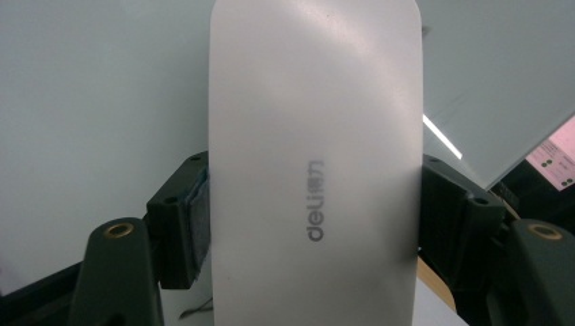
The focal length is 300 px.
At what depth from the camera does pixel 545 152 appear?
130.0 centimetres

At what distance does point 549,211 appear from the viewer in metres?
1.69

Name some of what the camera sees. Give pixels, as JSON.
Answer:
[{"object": "eraser", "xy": [315, 170]}]

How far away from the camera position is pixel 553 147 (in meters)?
1.28
